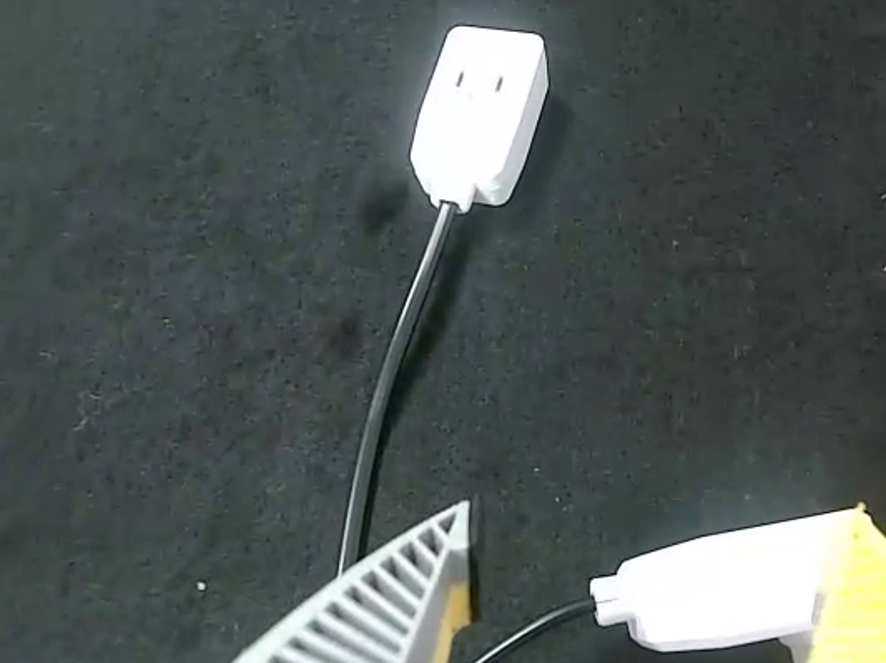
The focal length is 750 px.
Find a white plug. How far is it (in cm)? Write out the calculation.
Location: (486, 95)
Edge pixels: (423, 100), (533, 135)
Span in pixels = sqrt((533 - 423)**2 + (135 - 100)**2) = 115 px
Real span ~ 3.2 cm
Distance from the camera = focal length * real span / span in pixels = 750 * 3.2 / 115 = 20.9 cm
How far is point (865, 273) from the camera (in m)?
0.20
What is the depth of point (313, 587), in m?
0.18
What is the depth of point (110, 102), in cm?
24.8
